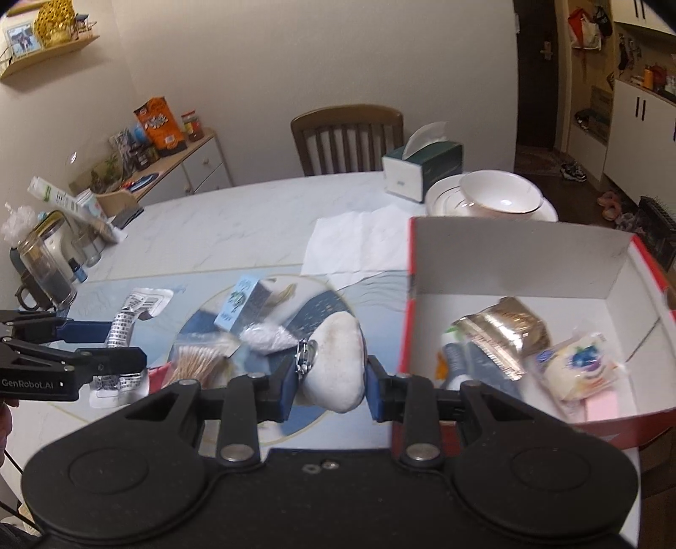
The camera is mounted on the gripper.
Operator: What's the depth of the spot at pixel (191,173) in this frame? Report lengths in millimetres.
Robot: 1071 millimetres
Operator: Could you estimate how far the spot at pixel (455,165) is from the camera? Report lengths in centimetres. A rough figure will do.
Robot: 54 centimetres
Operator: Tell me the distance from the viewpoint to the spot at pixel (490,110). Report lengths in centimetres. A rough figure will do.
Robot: 100 centimetres
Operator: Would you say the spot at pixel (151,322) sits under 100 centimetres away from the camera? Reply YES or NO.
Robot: YES
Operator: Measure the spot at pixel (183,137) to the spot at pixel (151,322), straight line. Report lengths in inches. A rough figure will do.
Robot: 39 inches
